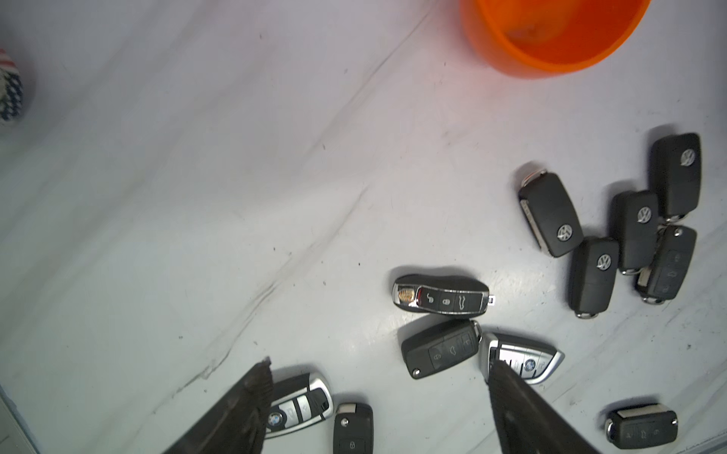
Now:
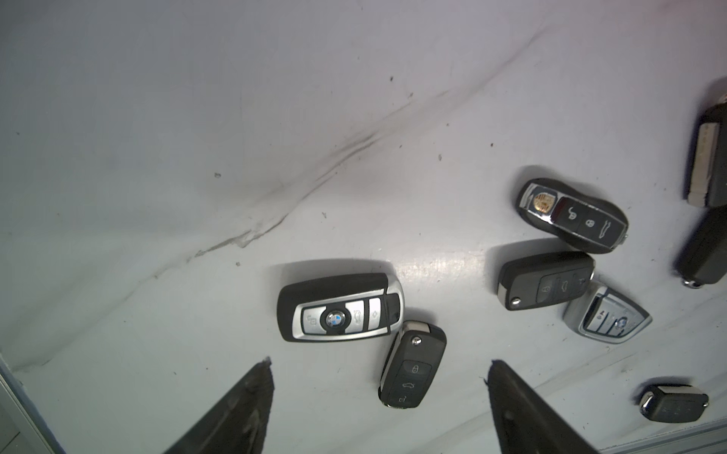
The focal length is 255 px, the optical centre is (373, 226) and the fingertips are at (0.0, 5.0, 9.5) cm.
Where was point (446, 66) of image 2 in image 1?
[307, 229]
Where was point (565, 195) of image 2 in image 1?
[421, 286]
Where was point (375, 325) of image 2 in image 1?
[308, 416]
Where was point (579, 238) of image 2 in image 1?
[445, 314]
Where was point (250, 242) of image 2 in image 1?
[210, 374]
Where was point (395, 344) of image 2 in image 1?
[332, 426]
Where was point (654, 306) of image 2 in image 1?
[568, 339]
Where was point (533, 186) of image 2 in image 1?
[396, 285]
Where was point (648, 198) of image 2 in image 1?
[509, 259]
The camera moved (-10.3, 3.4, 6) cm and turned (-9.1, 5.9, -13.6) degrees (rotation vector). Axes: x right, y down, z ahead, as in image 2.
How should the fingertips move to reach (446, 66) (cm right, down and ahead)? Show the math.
Match in image 1: (307, 229)
Lens distortion: small
With the camera's turn undone = (307, 229) rotated by (9.1, -5.9, 13.6) degrees = (283, 168)
Disparity in x = 283 - 446 = -163 px
Pixels from centre = 283 - 373 = -90 px
Depth = (focal length * move right - pixels from centre * move ahead) / disparity = (255 * (-10.3) - (-90) * 6) / (-163) = (-2626.5 - (-540)) / (-163) = -2086.5 / (-163) = 12.8 cm
Right of the camera ≈ 3.7 cm
Down from the camera ≈ -7.6 cm
Offset = (right, down, depth) - fingertips = (3.7, -7.6, 12.8) - (0.0, 5.0, 9.5) = (3.7, -12.6, 3.3) cm
Between the fingers? no
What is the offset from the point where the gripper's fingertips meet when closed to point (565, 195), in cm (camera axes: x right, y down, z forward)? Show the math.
Match in image 1: (421, 286)
Lens distortion: small
With the camera's turn undone = (421, 286) rotated by (9.1, -5.9, 13.6) degrees = (383, 250)
Disparity in x = 383 - 565 = -182 px
Pixels from centre = 383 - 373 = 10 px
Depth = (focal length * move right - pixels from centre * move ahead) / disparity = (255 * (-10.3) - 10 * 6) / (-182) = (-2626.5 - 60) / (-182) = -2686.5 / (-182) = 14.8 cm
Right of the camera = (x - centre x) * depth / focal length = (565 - 373) * 14.8 / 255 = 11.1 cm
Down from the camera = (y - centre y) * depth / focal length = (195 - 226) * 14.8 / 255 = -1.8 cm
Offset = (right, down, depth) - fingertips = (11.1, -1.8, 14.8) - (0.0, 5.0, 9.5) = (11.1, -6.8, 5.3) cm
Between the fingers? no
